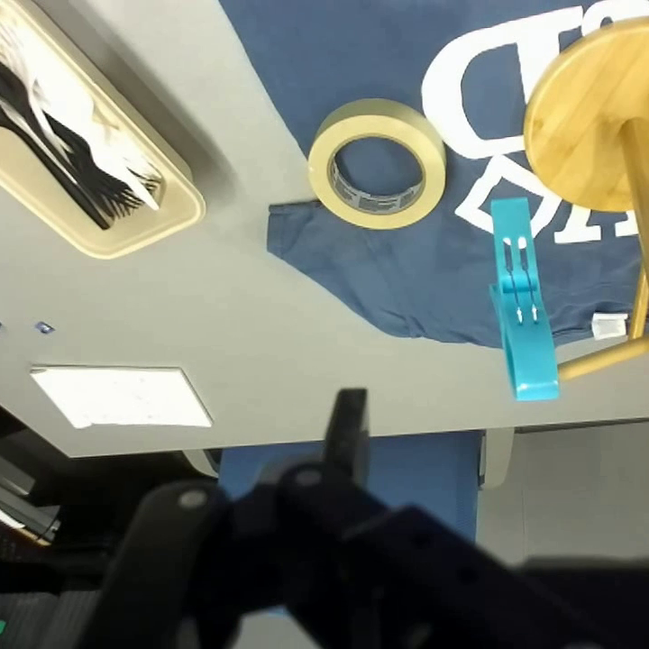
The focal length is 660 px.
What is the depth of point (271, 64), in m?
0.505
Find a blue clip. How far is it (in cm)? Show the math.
Location: (526, 334)
Edge pixels: (494, 305), (540, 296)
Apparent size = √((540 - 494)² + (305 - 296)²) = 47 px
Actual size ≈ 2.7 cm
Depth = focal length × actual size / apparent size = 660 × 2.7 / 47 = 37.9 cm
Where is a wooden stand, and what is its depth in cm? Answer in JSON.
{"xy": [639, 105], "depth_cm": 48.2}
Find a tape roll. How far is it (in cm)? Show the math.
Location: (370, 118)
Edge pixels: (308, 164), (444, 164)
Apparent size = 444 - 308 = 136 px
Actual size ≈ 11.2 cm
Depth = focal length × actual size / apparent size = 660 × 11.2 / 136 = 54.4 cm
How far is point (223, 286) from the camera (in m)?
0.718
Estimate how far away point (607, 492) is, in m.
1.590
